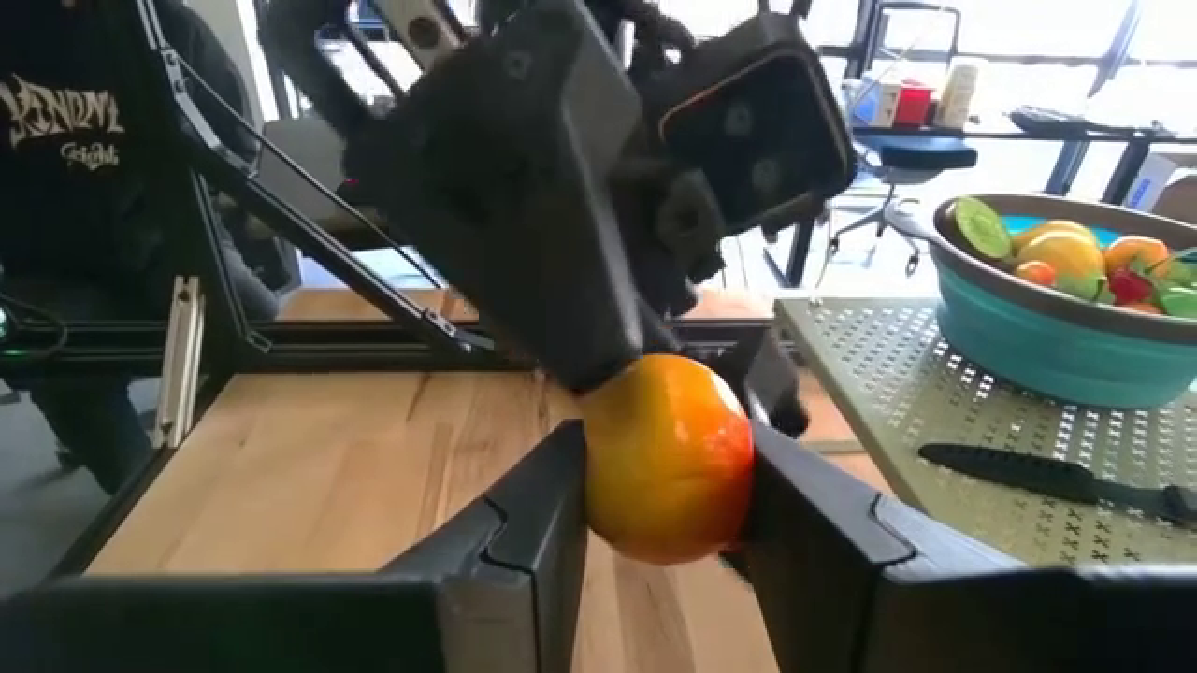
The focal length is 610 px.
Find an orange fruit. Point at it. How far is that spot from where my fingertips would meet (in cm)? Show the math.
Where the fingertips would meet: pixel (669, 439), depth ≈ 10.9 cm
Orange fruit: pixel (668, 458), depth ≈ 8.5 cm
Forward = object depth − fingertip depth = 8.5 − 10.9 = -2.4 cm
Right of the fingertips ≈ -0.2 cm
Down from the fingertips ≈ -0.1 cm
Total distance = √(forward² + right² + down²) = √((-2.4)² + (-0.2)² + (-0.1)²) = 2.4 cm
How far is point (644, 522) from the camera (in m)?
0.09
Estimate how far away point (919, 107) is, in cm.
204.1
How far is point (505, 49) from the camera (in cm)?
11.7
